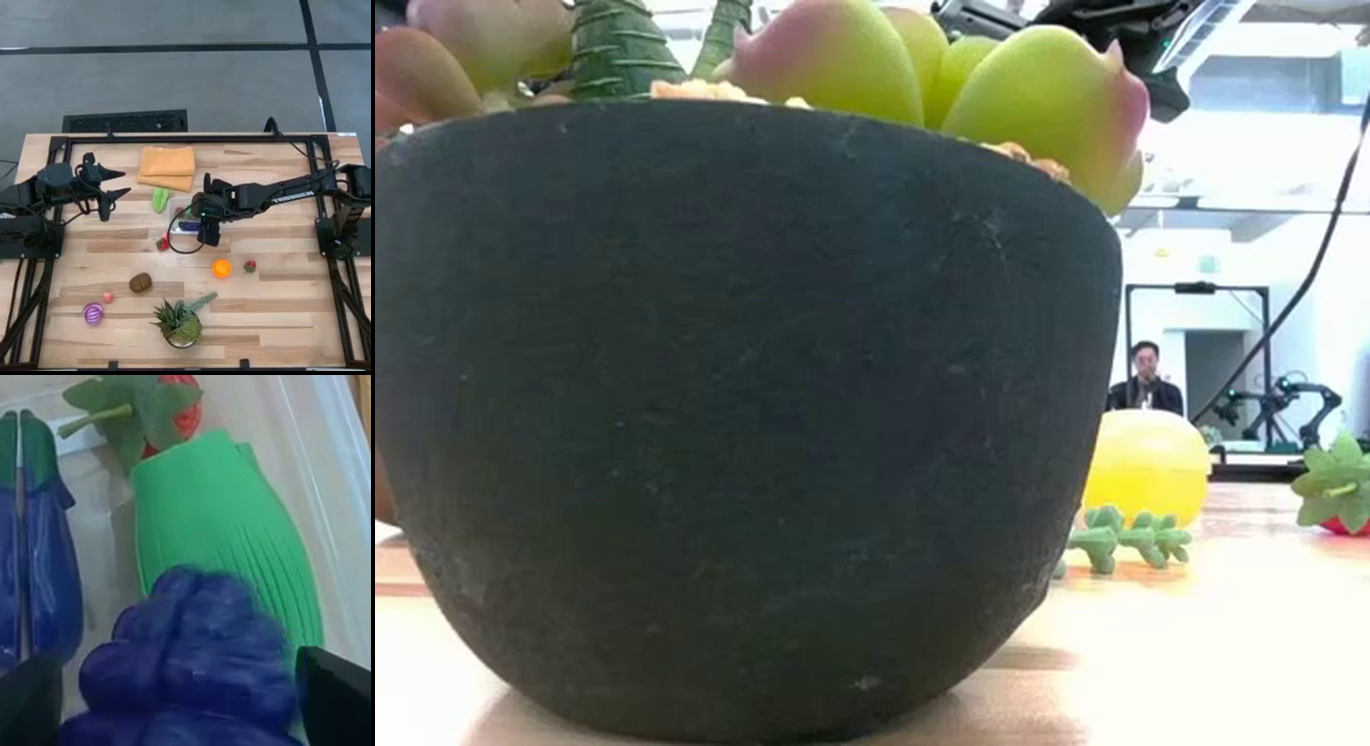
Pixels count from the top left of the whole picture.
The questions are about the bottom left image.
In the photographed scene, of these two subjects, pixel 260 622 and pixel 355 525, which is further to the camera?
pixel 355 525

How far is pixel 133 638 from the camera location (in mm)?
89

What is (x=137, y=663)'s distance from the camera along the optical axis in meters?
0.082

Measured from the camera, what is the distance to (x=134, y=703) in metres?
0.080

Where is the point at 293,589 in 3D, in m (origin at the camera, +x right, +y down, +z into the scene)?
(0.027, 0.007, 0.133)

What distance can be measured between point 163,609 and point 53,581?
49 millimetres

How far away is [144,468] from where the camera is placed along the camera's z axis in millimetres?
138

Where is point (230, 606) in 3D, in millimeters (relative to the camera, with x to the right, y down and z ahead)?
(8, 8, 92)

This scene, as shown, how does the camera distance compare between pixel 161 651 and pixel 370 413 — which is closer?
pixel 161 651

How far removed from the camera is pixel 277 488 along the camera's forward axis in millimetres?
188

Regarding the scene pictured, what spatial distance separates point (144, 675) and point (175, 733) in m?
0.012

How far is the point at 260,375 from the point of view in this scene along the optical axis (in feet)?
0.633

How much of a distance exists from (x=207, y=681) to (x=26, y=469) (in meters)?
0.086

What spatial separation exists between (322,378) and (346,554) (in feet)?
0.238

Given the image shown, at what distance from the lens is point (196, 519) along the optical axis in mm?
132

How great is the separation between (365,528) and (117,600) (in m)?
0.077

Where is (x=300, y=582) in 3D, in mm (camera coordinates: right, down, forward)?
(29, 6, 135)

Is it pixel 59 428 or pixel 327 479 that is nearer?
pixel 59 428

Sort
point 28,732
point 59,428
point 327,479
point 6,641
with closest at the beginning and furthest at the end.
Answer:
point 28,732
point 6,641
point 59,428
point 327,479

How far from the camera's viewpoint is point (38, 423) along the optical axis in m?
0.144

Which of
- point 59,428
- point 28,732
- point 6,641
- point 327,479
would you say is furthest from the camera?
point 327,479

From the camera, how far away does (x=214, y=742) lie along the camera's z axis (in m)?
0.073

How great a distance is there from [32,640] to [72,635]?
0.011 metres
